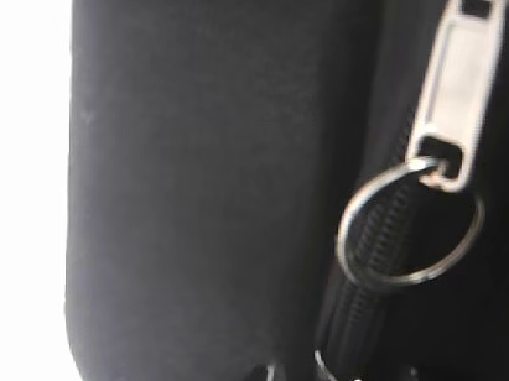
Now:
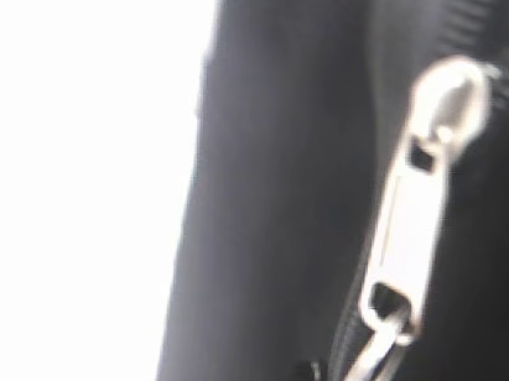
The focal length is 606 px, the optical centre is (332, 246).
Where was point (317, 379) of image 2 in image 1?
on the gripper
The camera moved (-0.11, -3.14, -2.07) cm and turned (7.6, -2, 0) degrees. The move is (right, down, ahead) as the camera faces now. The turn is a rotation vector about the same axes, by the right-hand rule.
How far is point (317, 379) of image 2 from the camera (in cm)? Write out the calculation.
Same point in image 1: it moves with the camera, so can't triangulate
Depth by eye ~ 10.8 cm
